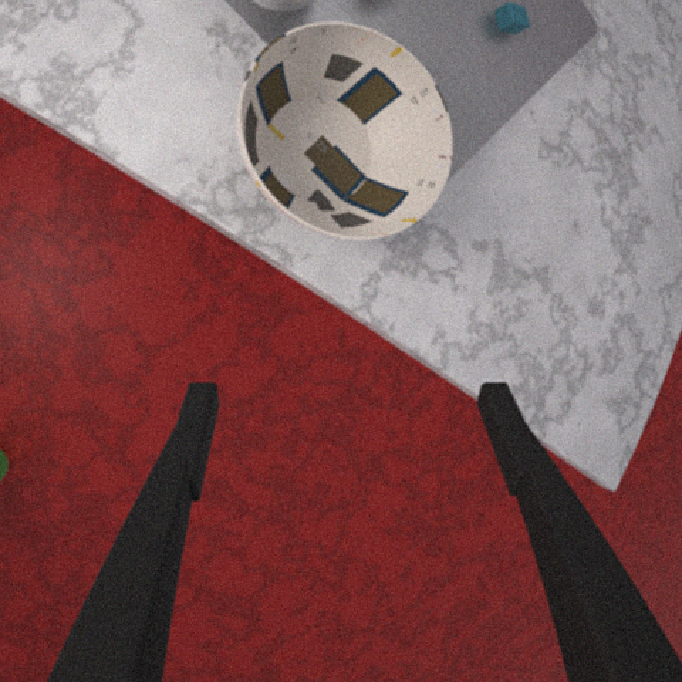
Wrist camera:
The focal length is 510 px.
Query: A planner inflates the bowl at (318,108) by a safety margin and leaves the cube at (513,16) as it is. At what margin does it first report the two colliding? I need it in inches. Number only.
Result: 6.9
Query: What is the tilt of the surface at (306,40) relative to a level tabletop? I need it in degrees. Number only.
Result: 73
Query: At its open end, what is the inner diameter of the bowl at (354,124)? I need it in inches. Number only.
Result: 5.8
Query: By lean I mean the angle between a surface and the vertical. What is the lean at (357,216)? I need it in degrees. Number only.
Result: 32
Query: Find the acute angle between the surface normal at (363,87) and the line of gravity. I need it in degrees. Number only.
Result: 56
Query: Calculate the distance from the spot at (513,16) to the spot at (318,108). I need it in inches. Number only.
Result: 9.2
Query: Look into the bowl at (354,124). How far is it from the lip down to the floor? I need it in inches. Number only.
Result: 2.5
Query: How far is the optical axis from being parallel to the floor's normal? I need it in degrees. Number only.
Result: 23
